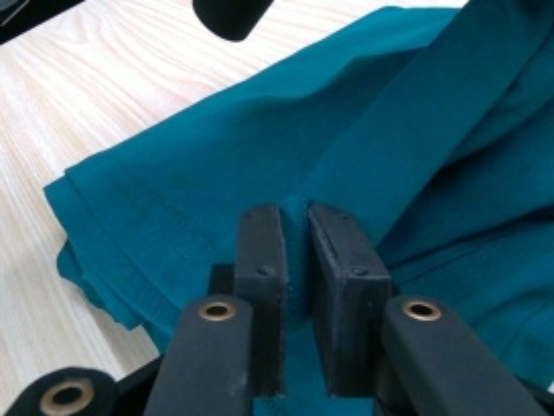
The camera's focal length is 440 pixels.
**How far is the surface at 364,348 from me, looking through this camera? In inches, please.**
3.1 in.

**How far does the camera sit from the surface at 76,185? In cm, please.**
19.8 cm.

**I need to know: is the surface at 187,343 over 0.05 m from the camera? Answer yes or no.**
Yes.

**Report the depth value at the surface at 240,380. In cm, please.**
5.4 cm.

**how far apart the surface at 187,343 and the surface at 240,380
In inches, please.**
0.4 in.

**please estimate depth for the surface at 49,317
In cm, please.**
18.4 cm.

